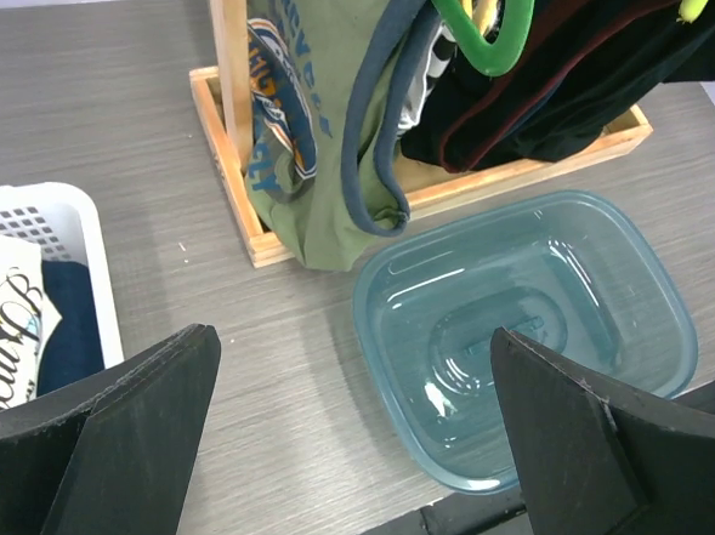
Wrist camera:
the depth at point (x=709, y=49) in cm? 49.8 centimeters
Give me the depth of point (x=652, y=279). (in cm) 53.1 centimeters
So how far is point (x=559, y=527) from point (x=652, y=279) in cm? 52.4 centimeters
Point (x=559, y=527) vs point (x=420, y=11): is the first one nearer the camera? yes
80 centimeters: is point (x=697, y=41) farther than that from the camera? no
